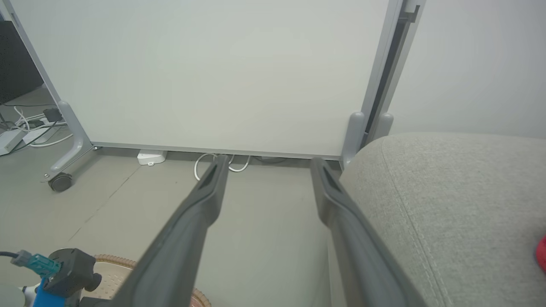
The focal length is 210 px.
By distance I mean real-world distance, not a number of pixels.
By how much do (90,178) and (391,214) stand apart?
2.974 feet

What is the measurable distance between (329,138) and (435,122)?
300 millimetres

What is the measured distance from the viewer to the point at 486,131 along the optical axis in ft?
1.88

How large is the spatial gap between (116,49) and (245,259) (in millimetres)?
641

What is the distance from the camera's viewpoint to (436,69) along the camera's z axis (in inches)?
19.49

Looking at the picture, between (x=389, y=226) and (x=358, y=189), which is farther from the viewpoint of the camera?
(x=358, y=189)

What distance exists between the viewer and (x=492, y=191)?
192 millimetres

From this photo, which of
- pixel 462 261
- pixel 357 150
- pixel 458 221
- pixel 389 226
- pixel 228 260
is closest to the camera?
pixel 462 261

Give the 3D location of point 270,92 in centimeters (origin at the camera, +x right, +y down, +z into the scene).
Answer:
(-0.1, -16.3, 57.7)

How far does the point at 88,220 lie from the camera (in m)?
0.58

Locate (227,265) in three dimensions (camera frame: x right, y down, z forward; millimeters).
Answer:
(-103, 267, 486)

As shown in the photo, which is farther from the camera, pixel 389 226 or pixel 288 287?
pixel 288 287

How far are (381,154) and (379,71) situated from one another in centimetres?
32.9

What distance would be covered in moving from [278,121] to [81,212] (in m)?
0.65

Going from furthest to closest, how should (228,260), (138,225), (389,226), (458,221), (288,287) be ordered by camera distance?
(138,225) → (228,260) → (288,287) → (389,226) → (458,221)

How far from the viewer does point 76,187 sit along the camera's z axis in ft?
2.21

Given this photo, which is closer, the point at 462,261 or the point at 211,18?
the point at 462,261

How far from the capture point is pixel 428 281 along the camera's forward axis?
0.507ft

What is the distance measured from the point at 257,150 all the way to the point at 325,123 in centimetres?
23.8

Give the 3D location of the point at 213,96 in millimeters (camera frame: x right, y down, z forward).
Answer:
(-165, -160, 600)

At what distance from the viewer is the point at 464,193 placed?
19.7cm

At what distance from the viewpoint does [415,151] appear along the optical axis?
0.873ft

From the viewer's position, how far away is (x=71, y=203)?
2.048 feet
